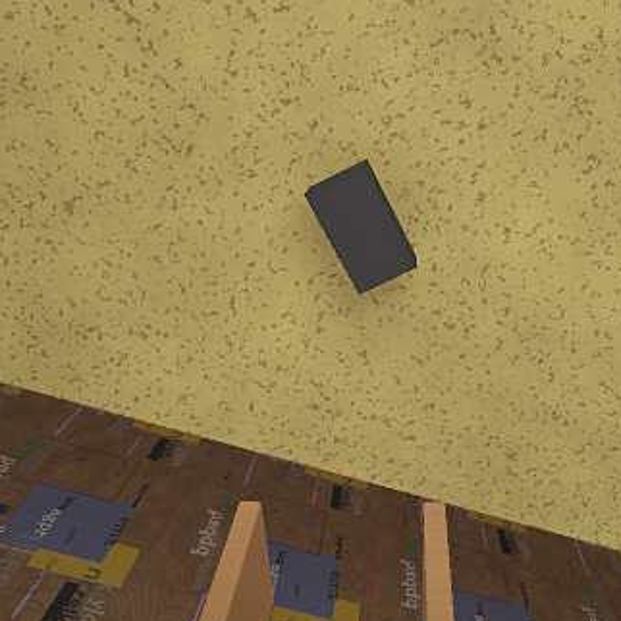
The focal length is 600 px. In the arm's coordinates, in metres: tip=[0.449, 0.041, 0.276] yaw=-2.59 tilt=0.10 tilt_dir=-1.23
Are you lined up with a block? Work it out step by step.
Block: at (361, 226)
Going straight down, the gripper lands at: (378, 233)
Gap right in the picture: about -0.008 m
Gap up in the picture: about 0.004 m
Picture right, in the arm's axes = (cos(yaw), sin(yaw)) = (cos(-2.59), sin(-2.59)) = (-0.852, -0.524)
Picture up, in the arm's axes = (-sin(yaw), cos(yaw)) = (0.524, -0.852)
Move = gap right * picture right + gap up * picture up = -0.008 * (-0.852, -0.524) + 0.004 * (0.524, -0.852) = (0.009, 0.001) m
New position = tip + move = (0.449, 0.041) + (0.009, 0.001) = (0.458, 0.042) m
Distance to move = sqrt(0.009^2 + 0.001^2) = 0.009 m
Lined up (within 0.02 m)? 0.009 < 0.02, so yes
